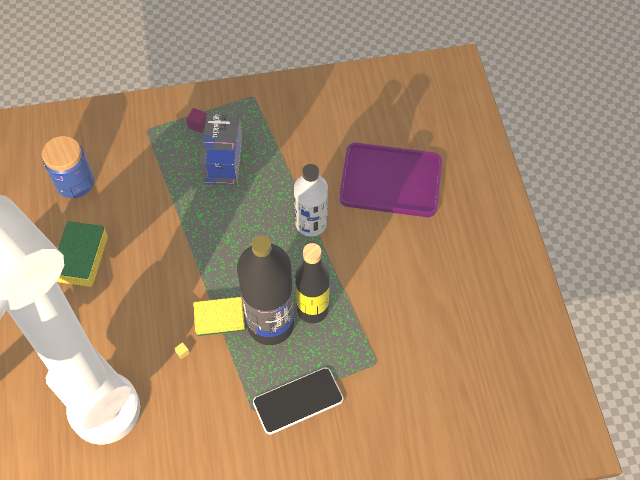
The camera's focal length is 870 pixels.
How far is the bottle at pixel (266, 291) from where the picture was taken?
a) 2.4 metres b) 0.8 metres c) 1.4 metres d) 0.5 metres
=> c
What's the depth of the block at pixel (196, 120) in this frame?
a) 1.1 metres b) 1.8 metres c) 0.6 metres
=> b
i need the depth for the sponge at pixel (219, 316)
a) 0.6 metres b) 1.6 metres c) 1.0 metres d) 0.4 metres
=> b
